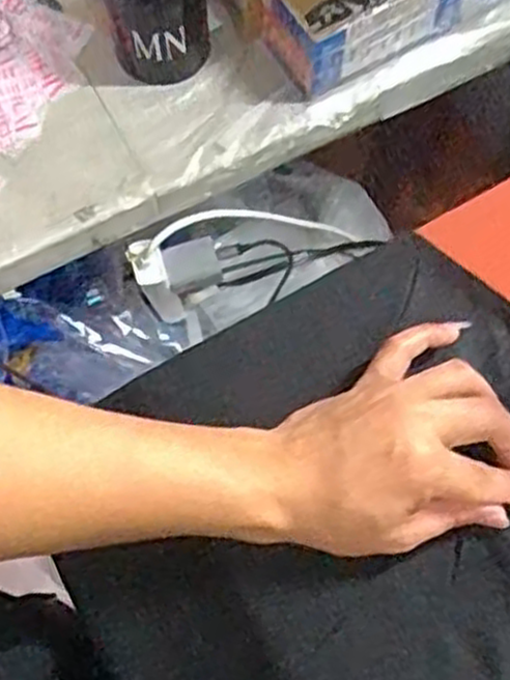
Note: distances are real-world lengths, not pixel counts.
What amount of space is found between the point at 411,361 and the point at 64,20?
0.476m

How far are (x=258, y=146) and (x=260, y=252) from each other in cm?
15.0

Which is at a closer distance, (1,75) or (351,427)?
(351,427)

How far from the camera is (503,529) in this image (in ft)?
1.394

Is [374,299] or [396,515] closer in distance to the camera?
[396,515]

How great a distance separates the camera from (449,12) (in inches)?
27.02

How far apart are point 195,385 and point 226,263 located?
33.3cm

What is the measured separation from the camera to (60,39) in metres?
0.713

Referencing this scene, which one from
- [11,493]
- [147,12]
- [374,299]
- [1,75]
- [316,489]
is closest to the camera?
[11,493]

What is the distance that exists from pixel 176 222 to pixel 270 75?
148 mm

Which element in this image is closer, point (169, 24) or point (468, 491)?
point (468, 491)

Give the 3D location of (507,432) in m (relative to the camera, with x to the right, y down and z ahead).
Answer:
(0.131, 0.048, 0.418)

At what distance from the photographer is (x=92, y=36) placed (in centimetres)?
69.7

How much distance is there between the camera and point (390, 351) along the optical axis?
0.442 meters

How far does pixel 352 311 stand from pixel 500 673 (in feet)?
0.687

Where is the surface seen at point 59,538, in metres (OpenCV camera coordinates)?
(-0.087, 0.088, 0.368)

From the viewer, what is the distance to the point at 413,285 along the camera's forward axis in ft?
1.574

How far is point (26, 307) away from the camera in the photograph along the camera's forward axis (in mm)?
695

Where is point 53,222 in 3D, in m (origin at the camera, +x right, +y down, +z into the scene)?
(-0.160, -0.094, 0.657)

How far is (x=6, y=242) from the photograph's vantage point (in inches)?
25.85

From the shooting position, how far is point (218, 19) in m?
0.739

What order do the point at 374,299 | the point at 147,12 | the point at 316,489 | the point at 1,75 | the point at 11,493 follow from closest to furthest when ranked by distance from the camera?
the point at 11,493
the point at 316,489
the point at 374,299
the point at 147,12
the point at 1,75

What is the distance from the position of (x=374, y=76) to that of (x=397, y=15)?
66 mm
